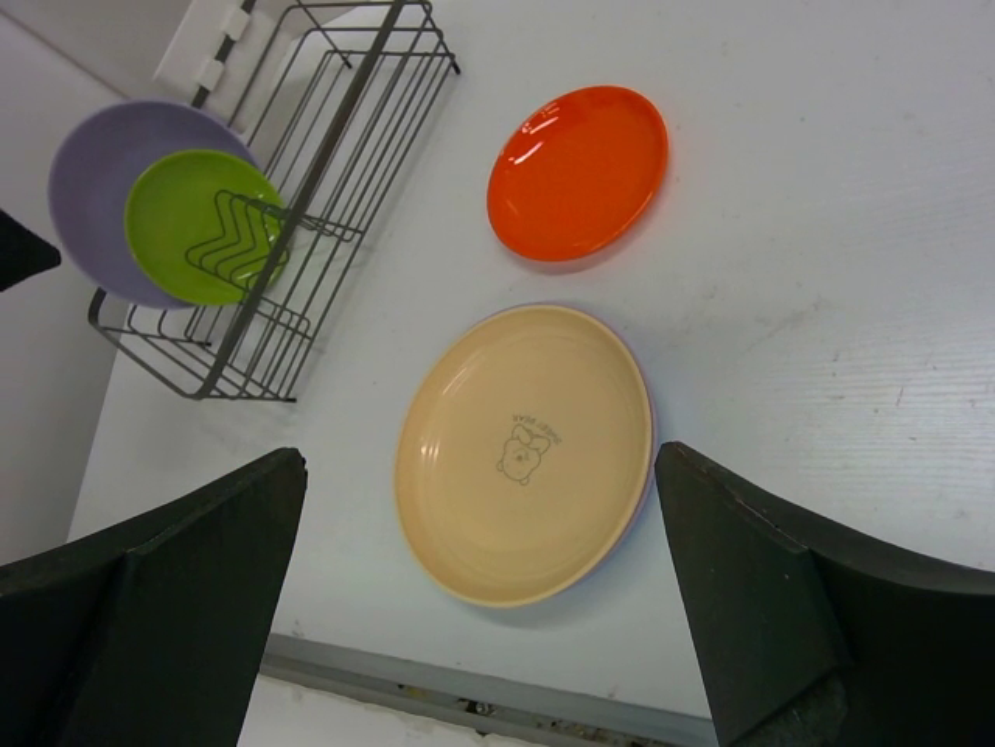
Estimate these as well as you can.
Grasp planning: width of the cream-yellow plate at column 526, row 447? 19.9 centimeters
Which of these is closer to the viewer: the lavender plate at column 104, row 154 or the cream-yellow plate at column 526, row 447? The cream-yellow plate
